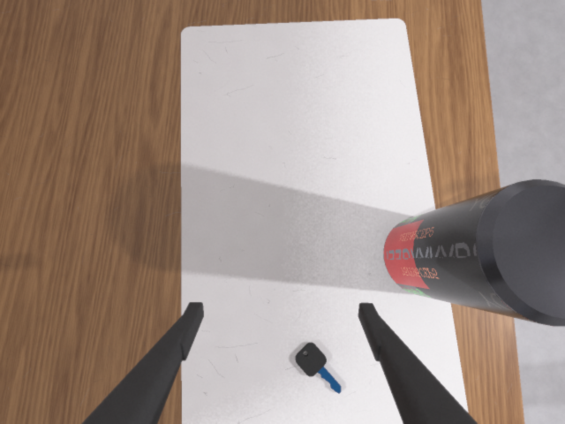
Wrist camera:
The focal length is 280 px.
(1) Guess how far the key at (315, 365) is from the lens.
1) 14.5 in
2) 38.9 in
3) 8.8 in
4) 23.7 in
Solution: 3) 8.8 in
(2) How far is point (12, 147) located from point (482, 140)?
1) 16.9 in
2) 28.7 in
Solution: 1) 16.9 in
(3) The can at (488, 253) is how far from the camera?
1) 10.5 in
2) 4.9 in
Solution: 2) 4.9 in
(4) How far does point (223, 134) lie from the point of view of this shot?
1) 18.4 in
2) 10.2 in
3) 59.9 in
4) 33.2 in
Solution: 2) 10.2 in
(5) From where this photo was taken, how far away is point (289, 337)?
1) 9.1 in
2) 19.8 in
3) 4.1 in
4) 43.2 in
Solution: 1) 9.1 in
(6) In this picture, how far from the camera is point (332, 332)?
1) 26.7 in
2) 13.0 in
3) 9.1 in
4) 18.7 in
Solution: 3) 9.1 in
